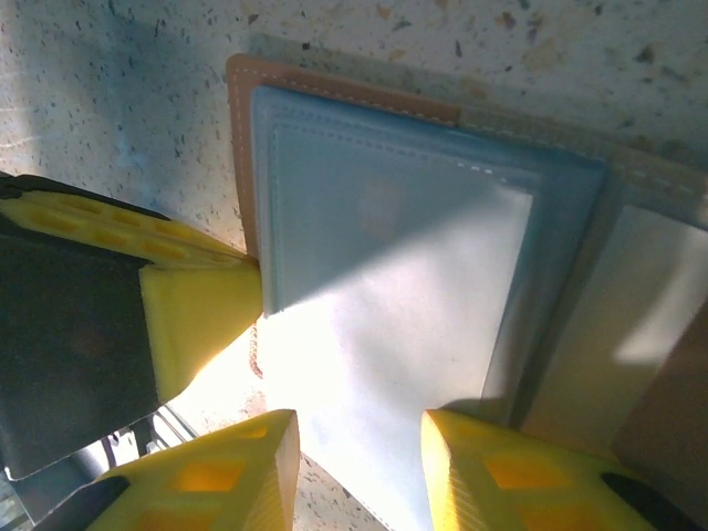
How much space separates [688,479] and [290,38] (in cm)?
11.2

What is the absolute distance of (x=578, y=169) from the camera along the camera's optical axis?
0.061 m

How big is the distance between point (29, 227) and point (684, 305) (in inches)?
4.64

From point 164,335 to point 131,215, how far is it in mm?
46

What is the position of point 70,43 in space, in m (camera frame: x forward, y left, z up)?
(0.158, 0.106, 0.084)

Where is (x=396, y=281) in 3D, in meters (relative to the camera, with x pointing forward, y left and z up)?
(0.085, -0.008, -0.002)

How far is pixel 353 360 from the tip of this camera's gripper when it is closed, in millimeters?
17

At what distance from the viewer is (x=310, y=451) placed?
0.448 feet

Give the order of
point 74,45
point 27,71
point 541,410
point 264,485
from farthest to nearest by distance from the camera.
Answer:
point 27,71 → point 74,45 → point 541,410 → point 264,485

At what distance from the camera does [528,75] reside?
6.7 centimetres

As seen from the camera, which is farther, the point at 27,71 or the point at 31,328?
the point at 27,71

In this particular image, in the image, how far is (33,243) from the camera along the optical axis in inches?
3.22

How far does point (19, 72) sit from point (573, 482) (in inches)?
10.43

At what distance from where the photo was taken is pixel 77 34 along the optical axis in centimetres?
15.2

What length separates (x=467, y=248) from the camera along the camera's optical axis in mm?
73

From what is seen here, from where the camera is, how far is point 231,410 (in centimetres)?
18.9

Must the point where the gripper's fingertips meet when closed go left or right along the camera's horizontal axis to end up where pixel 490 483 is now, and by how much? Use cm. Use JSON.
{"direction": "right", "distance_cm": 1.8}

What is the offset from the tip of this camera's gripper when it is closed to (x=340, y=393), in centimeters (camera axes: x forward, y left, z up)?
(1.9, 0.5, 0.3)

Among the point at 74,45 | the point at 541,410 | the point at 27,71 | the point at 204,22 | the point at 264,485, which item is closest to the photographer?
the point at 264,485

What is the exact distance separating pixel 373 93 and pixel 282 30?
0.091 ft

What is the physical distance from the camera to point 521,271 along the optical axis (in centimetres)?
6.9

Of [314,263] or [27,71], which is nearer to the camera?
[314,263]

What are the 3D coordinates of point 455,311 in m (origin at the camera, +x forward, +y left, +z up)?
(0.079, -0.018, -0.008)

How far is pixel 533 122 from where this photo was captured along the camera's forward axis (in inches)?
2.72

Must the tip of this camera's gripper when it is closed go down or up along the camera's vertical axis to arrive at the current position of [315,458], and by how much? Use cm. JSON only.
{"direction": "down", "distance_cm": 2.5}

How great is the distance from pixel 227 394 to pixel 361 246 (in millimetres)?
128

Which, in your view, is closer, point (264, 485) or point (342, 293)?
point (264, 485)
